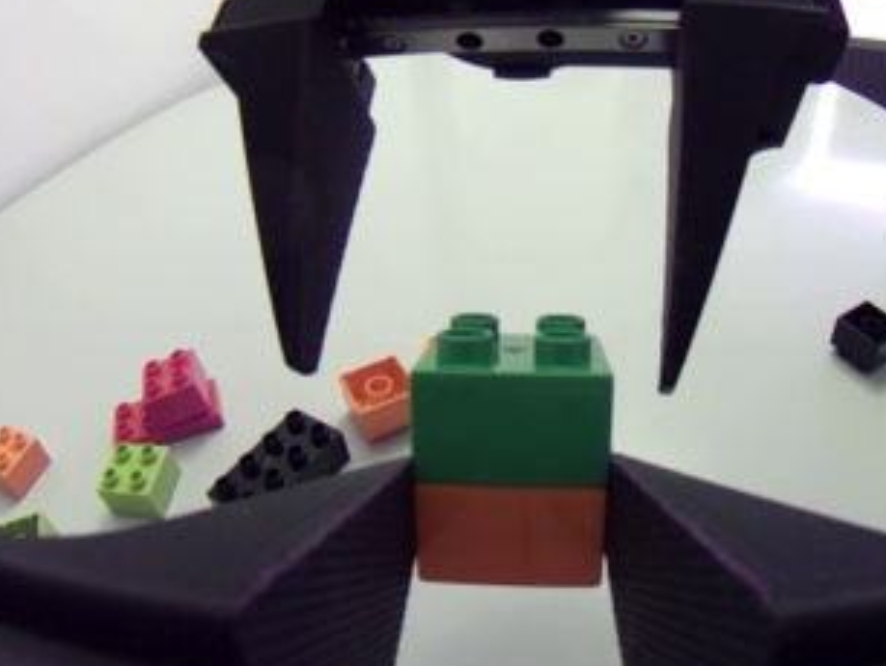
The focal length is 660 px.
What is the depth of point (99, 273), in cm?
45.2
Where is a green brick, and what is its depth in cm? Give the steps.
Location: (513, 392)
Endpoints: (412, 399), (612, 399)
Span in the image = 612 - 412 = 200 px
Real span ≈ 3.2 cm
Distance from the camera = focal length * real span / span in the image = 660 * 3.2 / 200 = 10.6 cm
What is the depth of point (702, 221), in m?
0.121
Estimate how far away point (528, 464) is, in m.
0.104
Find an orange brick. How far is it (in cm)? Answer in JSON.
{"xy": [511, 537], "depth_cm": 10.6}
